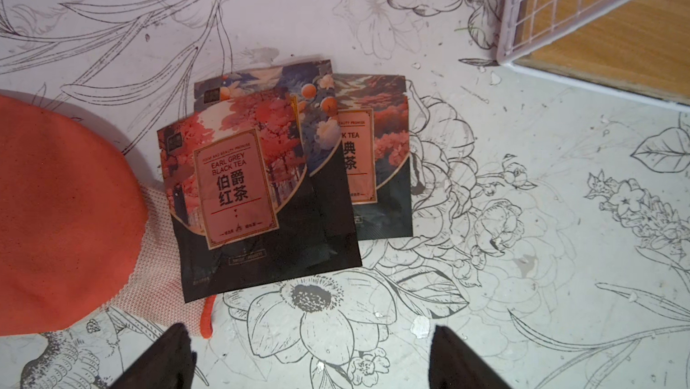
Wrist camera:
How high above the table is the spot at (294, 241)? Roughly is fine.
26 mm
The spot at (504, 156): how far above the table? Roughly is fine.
0 mm
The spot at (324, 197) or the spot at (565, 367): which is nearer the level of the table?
The spot at (565, 367)
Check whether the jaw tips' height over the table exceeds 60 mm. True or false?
True
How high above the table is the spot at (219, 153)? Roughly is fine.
15 mm
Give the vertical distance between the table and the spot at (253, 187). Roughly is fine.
22 mm
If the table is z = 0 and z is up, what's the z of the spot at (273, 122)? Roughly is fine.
16 mm
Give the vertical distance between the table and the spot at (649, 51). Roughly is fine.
17 mm
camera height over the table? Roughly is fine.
176 mm
